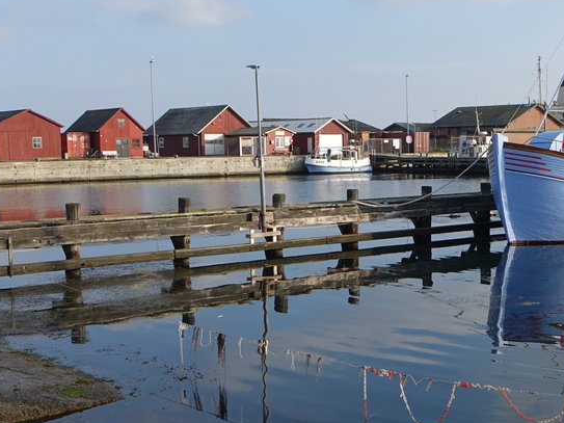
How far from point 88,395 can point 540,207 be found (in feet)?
66.9

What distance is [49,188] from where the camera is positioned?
7310 centimetres

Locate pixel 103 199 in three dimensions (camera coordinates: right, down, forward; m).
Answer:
(-12.09, -0.80, 60.22)

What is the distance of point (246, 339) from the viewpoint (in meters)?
15.5

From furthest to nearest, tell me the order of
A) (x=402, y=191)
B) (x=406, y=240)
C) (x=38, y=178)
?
(x=38, y=178) → (x=402, y=191) → (x=406, y=240)

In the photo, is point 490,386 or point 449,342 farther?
point 449,342

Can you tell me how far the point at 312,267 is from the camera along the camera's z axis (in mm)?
25139

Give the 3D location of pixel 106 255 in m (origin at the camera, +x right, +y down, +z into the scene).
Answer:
(-5.64, 1.44, 28.49)

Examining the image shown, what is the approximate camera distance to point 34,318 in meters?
16.9

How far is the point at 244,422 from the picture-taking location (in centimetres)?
1007

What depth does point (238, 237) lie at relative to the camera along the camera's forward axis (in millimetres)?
32464

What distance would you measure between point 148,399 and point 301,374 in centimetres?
266

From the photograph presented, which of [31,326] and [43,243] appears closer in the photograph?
[31,326]

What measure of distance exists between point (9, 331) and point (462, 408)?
8476 millimetres

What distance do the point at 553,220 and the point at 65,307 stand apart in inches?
656

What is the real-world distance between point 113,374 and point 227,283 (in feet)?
32.7

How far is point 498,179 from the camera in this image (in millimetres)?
27534

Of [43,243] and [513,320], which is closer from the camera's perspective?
[513,320]

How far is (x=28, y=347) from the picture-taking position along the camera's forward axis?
46.4 ft

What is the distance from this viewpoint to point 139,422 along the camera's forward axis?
9910 mm

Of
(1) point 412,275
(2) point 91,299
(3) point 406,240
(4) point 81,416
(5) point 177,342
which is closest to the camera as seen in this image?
(4) point 81,416

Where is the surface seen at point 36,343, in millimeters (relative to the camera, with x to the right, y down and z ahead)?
(-4002, 2191, 14548)

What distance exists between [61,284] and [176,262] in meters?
2.94
